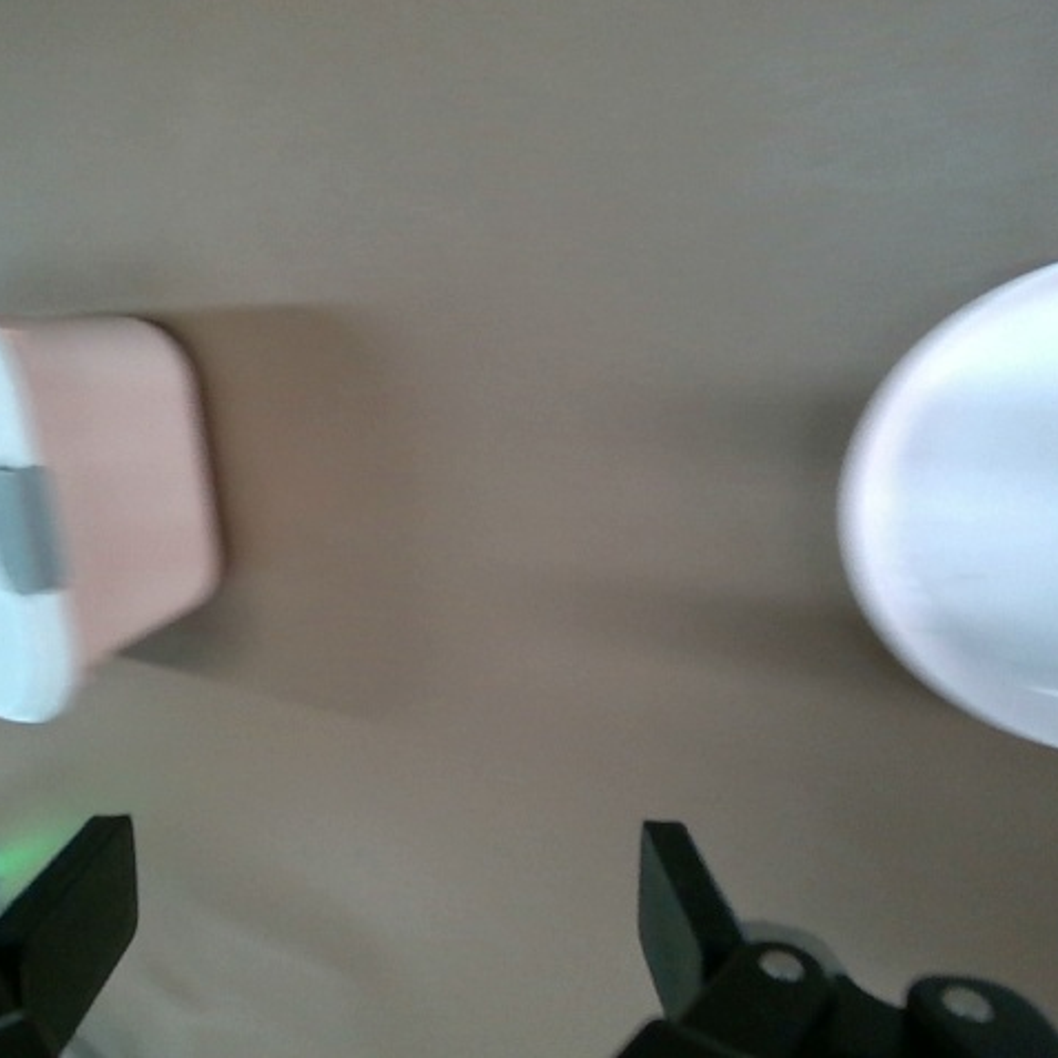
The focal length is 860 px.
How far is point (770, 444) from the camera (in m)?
0.369
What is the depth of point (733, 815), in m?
0.426
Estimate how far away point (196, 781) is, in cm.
66.6
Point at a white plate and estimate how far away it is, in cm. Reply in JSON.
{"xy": [997, 513], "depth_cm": 32.2}
